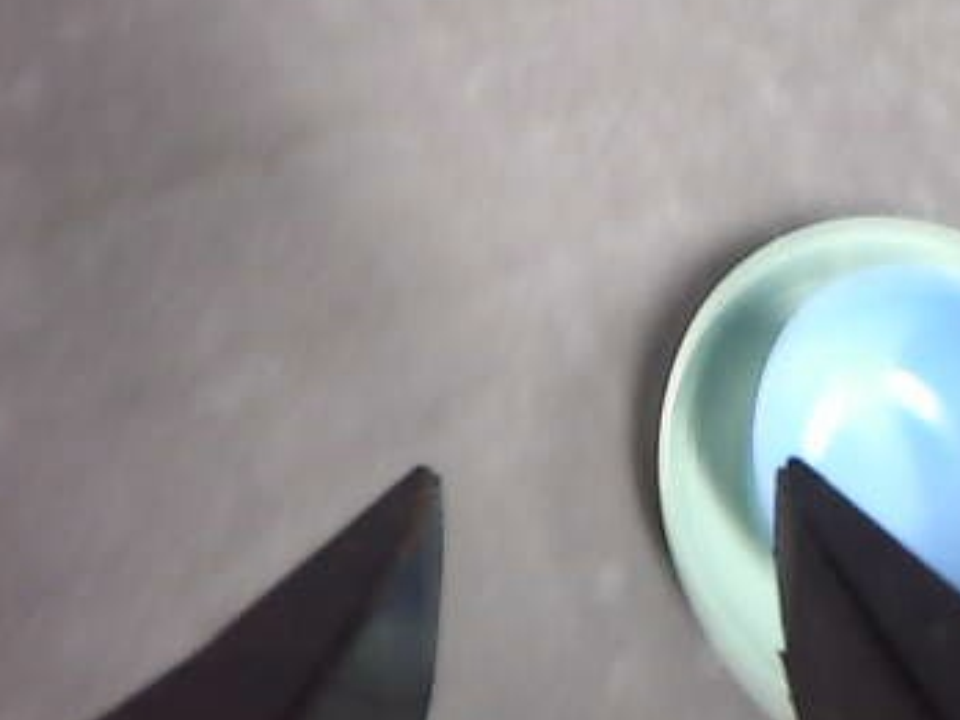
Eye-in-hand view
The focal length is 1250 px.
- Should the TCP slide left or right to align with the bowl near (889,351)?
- Right.
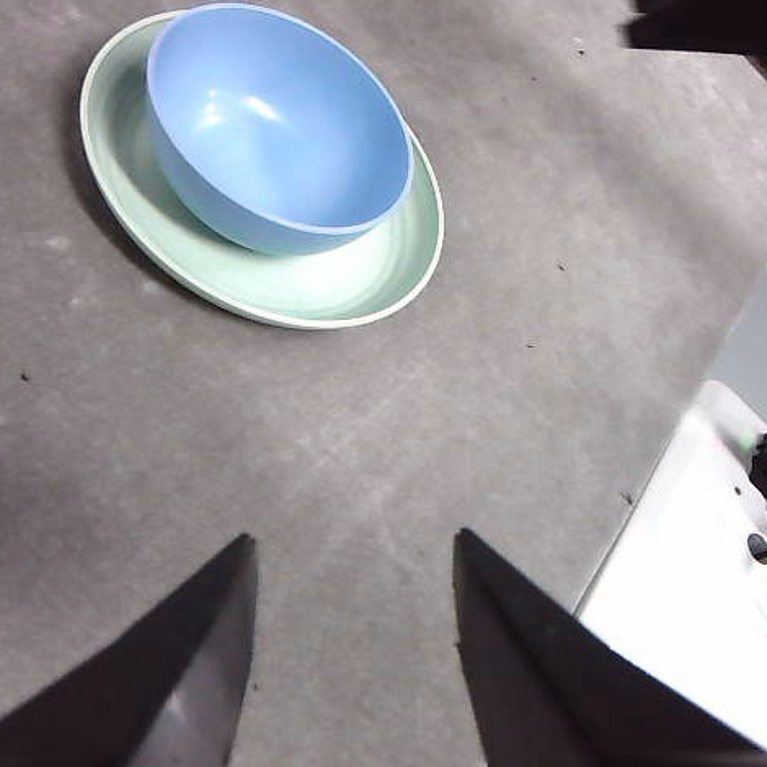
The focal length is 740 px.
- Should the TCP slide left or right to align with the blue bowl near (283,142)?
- Left.
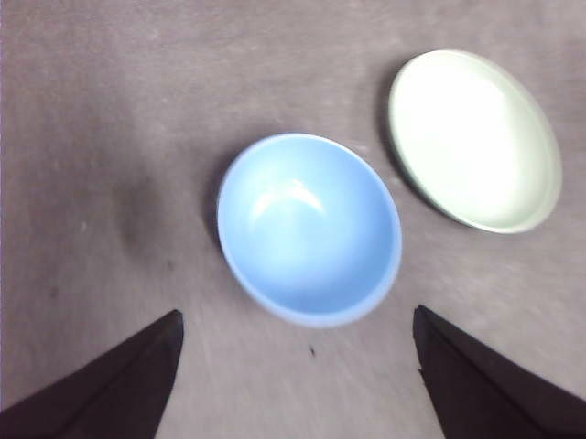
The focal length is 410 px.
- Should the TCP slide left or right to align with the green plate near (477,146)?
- Right.
